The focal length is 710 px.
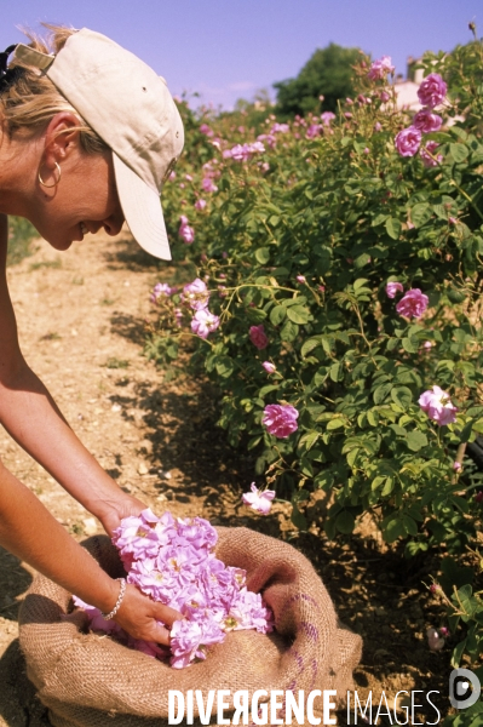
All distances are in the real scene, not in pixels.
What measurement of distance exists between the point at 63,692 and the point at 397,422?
107 centimetres

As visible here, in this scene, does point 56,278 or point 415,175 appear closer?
point 415,175

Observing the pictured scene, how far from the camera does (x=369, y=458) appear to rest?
1.89 metres

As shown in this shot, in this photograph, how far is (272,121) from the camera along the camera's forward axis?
4805 mm

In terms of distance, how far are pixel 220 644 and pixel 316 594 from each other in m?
0.27

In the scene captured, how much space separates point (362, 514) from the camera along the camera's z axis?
2176 mm

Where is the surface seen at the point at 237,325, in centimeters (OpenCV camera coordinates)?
(-1, -15, 270)

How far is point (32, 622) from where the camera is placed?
5.57 ft

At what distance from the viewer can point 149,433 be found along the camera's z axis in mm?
3412

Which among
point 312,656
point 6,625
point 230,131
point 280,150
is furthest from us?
point 230,131

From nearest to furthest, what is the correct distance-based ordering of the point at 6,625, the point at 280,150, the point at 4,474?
the point at 4,474
the point at 6,625
the point at 280,150

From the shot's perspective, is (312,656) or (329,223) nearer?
(312,656)

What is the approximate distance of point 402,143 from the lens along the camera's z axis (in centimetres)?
213

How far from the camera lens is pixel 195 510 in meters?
2.85

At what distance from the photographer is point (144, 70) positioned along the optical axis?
148 centimetres

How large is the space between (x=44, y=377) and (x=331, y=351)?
6.87 ft

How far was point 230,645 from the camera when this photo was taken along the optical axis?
1.73 meters

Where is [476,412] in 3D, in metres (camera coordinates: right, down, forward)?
(0.57, 0.12, 1.70)

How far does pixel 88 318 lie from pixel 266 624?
3284mm

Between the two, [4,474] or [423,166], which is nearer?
[4,474]

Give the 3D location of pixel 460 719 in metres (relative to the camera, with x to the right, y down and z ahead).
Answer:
(0.46, 0.74, 1.48)

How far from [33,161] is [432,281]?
54.2 inches

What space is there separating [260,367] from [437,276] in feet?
2.21
